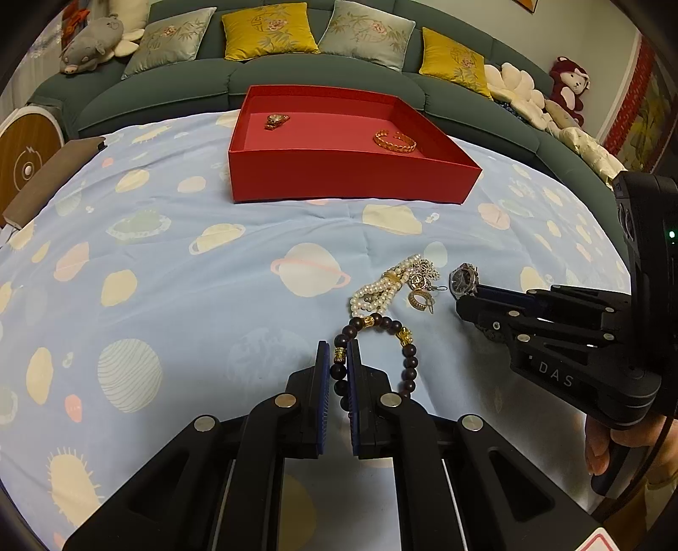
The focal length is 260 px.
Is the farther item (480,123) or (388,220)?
(480,123)

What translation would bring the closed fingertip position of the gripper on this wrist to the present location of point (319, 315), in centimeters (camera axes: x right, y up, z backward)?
(-1.3, 1.6, -2.8)

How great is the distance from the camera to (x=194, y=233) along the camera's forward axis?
0.583ft

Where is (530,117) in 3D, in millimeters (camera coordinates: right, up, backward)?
(1030, 906, -919)

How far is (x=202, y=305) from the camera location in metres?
0.147

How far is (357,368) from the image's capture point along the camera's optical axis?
0.325 feet

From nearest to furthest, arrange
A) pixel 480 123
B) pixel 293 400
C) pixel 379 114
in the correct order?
pixel 293 400
pixel 379 114
pixel 480 123

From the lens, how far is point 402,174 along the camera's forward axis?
0.700 feet

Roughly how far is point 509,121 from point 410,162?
45.37 inches

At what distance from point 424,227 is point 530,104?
1.770 metres

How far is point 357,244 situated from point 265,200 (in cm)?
8.9

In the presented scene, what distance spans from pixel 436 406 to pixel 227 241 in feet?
0.586

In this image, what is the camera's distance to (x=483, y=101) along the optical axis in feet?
2.759

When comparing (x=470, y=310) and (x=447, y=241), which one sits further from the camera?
(x=447, y=241)

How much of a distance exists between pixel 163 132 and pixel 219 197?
22.0 cm

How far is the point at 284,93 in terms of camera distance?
308mm

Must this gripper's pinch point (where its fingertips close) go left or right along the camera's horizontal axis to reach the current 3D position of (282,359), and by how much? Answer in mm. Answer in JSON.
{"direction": "left", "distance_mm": 32}

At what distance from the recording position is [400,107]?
1.120ft

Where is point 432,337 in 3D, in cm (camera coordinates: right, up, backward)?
(6.1, -3.4, -16.3)

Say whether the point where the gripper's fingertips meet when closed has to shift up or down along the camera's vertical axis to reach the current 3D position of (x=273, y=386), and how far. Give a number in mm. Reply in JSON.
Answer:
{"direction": "down", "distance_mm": 19}

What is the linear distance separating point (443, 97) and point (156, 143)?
98.7cm

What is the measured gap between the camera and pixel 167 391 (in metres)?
0.113

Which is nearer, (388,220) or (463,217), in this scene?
(388,220)

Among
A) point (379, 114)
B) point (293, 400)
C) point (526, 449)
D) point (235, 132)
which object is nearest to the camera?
point (293, 400)

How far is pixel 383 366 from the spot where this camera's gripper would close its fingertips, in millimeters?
33

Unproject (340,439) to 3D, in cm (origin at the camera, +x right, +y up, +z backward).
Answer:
(0.0, -8.0, -11.9)

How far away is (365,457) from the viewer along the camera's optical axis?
0.066 metres
